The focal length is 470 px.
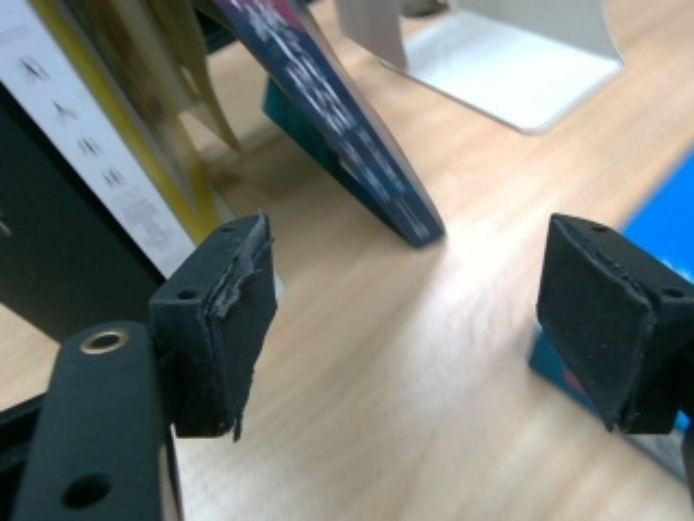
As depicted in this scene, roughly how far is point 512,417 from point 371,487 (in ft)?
0.18

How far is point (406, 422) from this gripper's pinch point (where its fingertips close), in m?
0.09

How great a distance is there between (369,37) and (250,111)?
93mm

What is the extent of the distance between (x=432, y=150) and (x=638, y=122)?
111 millimetres

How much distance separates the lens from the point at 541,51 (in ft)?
0.97

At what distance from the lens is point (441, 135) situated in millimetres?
267

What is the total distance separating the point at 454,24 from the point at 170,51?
198mm

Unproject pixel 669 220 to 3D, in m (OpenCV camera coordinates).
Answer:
(0.117, -0.015, 0.162)

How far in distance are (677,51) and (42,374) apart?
389 millimetres

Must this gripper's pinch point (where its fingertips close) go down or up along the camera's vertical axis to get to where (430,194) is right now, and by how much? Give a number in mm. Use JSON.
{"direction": "up", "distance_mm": 36}

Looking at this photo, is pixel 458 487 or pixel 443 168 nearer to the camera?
pixel 458 487

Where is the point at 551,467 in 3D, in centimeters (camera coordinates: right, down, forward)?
(6.9, 7.0, 15.3)

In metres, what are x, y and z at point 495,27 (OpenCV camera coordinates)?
(0.105, -0.164, 0.323)

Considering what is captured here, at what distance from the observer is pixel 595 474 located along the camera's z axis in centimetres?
14.9

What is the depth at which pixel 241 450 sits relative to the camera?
0.18 metres

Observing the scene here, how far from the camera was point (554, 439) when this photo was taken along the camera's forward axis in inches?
6.25

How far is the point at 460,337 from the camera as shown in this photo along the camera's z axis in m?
0.19

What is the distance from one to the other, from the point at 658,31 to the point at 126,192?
1.072 feet

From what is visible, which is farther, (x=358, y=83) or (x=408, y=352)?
(x=358, y=83)

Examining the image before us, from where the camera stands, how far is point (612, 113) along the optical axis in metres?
0.25

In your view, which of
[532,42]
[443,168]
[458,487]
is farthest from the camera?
[532,42]

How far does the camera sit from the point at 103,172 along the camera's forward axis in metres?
0.13

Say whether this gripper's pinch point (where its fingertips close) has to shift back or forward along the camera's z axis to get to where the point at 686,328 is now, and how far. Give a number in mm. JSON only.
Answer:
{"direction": "back", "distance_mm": 43}

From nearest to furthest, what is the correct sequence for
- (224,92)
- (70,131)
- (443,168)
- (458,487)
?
1. (70,131)
2. (458,487)
3. (443,168)
4. (224,92)

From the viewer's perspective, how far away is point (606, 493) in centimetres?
14.5

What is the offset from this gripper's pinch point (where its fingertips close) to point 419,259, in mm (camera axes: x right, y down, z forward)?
(17, -3, 107)
